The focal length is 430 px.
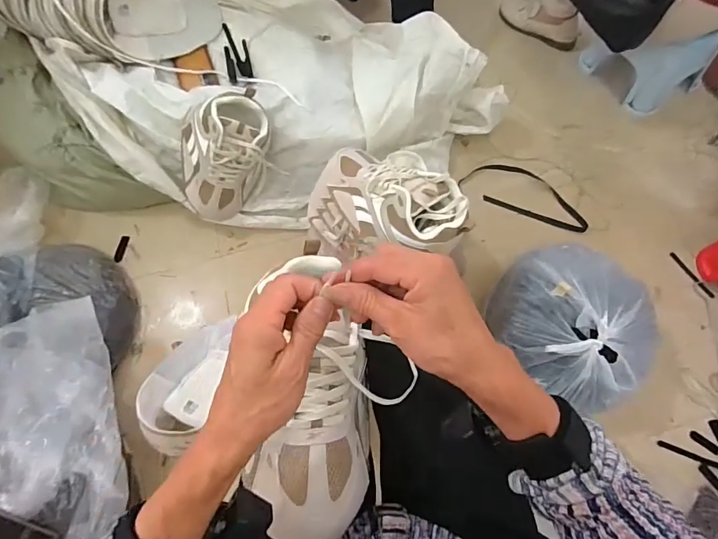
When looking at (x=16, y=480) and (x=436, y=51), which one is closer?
(x=16, y=480)

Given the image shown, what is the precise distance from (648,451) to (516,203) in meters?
0.57

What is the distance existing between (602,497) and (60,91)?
1106mm

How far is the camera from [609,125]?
98.7cm

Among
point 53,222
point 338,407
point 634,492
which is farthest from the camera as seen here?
point 53,222

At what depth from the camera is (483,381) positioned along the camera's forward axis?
0.26 meters

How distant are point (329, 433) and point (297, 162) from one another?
0.68m

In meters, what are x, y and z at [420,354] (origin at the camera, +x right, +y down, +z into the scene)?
(0.040, 0.053, 0.267)

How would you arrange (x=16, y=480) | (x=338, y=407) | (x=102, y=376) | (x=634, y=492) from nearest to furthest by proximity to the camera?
(x=634, y=492) < (x=338, y=407) < (x=16, y=480) < (x=102, y=376)

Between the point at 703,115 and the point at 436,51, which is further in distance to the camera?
the point at 703,115

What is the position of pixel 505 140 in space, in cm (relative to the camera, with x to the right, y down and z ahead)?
(39.1, -34.0, 109.1)

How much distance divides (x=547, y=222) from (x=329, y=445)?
76.7cm

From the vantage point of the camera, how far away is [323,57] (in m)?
1.01

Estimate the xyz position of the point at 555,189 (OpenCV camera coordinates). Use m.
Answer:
(0.485, -0.197, 1.004)

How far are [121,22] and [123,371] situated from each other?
72.8 centimetres

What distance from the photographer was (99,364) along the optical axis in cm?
74.8

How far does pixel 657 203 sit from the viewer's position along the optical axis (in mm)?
931

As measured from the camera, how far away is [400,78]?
92.6cm

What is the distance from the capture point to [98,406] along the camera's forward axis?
0.71 meters

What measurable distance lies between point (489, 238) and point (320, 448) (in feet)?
2.32

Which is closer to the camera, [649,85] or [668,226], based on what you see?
[668,226]

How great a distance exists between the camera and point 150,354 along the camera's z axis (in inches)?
36.24

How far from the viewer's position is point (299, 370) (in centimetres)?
28.1
